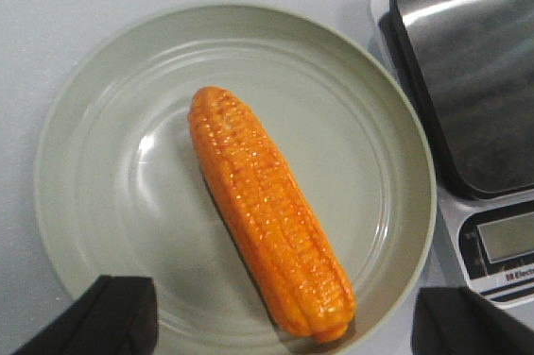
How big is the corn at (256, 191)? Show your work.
True size ≈ 13.7 cm
Edges: (204, 87), (330, 340)
Size in the image = √((330 − 204)² + (340 − 87)²) = 283 px
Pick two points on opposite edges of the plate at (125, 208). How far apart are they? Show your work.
True size ≈ 19.8 cm
Edges: (79, 66), (393, 310)
Size in the image = √((393 − 79)² + (310 − 66)²) = 398 px
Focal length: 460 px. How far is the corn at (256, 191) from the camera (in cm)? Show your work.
Depth = focal length × true size ÷ size in the image = 460 × 13.7 ÷ 283 = 22.3 cm
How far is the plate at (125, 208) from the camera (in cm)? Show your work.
Depth = focal length × true size ÷ size in the image = 460 × 19.8 ÷ 398 = 22.9 cm
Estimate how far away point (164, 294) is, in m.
0.229
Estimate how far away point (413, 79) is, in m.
0.267
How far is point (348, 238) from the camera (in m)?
0.257
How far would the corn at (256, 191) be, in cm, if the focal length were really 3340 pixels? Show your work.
Depth = focal length × true size ÷ size in the image = 3340 × 13.7 ÷ 283 = 161.7 cm
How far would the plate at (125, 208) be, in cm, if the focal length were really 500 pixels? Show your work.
Depth = focal length × true size ÷ size in the image = 500 × 19.8 ÷ 398 = 24.9 cm
